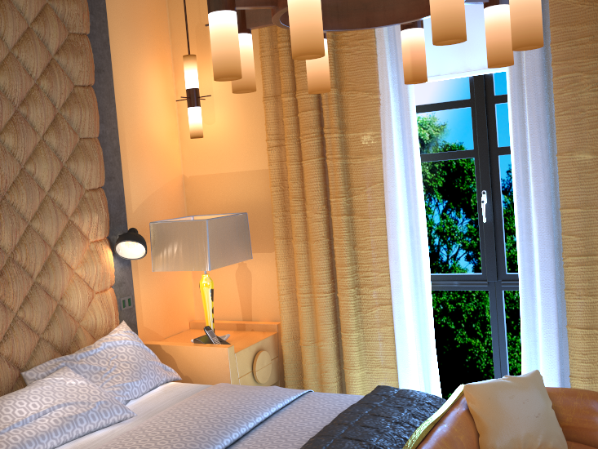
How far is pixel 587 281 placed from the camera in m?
3.79

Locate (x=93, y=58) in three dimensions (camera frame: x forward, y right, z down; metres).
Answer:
(4.15, -1.20, -0.97)

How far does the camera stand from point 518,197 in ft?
12.9

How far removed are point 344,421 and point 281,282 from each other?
1595 mm

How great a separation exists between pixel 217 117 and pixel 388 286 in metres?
1.62

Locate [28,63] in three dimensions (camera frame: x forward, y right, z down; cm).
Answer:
(366, -139, -83)

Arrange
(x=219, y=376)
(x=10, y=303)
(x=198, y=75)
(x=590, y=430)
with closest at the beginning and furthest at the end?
(x=590, y=430) < (x=10, y=303) < (x=219, y=376) < (x=198, y=75)

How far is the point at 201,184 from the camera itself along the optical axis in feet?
16.2

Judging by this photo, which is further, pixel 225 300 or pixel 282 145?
pixel 225 300

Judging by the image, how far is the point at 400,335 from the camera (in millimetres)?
4231

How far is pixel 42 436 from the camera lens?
3.03 metres

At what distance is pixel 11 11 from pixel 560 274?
10.3ft

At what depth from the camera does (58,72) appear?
12.6 ft

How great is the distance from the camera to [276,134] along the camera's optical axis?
14.6ft

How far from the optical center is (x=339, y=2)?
2602mm

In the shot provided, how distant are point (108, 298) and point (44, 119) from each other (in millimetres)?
1077

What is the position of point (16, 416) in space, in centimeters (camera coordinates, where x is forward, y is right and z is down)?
(313, -124, 85)

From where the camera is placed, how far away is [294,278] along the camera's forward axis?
14.8ft

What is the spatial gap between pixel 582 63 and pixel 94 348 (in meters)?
2.90

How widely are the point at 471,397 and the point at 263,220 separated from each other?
2.03 metres

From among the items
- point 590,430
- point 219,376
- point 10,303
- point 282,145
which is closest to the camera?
point 590,430

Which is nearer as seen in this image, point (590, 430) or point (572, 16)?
point (590, 430)

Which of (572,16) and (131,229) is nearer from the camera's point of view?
(572,16)
